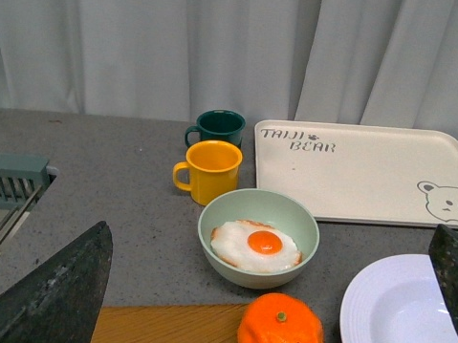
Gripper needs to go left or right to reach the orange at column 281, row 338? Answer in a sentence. Relative to the gripper, the orange at column 281, row 338 is on the right.
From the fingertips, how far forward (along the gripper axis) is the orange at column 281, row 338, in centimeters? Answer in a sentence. Counting only the direction the gripper points, the orange at column 281, row 338 is ahead of the jaw tips by 11.4 centimeters.
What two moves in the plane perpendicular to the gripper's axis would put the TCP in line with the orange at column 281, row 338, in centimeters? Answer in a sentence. In the tool frame, pointing the fingers straight at the orange at column 281, row 338 calls for a shift of 2.9 centimeters right and 20.3 centimeters down.
